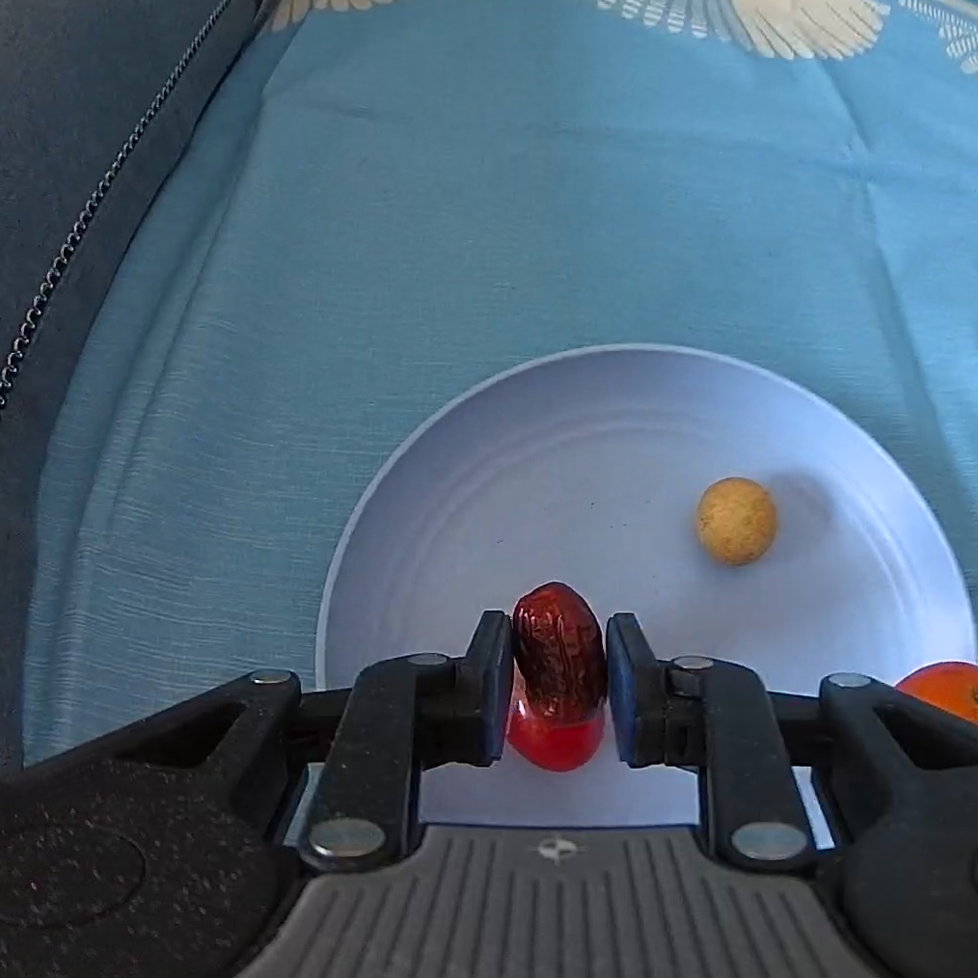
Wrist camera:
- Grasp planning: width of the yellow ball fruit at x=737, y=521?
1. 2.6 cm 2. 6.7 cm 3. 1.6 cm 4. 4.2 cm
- 1.
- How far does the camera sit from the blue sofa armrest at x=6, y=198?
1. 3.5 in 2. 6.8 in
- 2.
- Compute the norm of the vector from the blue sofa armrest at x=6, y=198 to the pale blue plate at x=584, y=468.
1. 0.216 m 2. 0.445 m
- 1.
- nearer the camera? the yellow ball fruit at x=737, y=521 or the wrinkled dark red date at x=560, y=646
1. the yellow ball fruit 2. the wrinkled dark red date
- 2.
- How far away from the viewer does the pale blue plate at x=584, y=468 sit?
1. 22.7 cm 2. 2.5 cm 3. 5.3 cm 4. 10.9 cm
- 1.
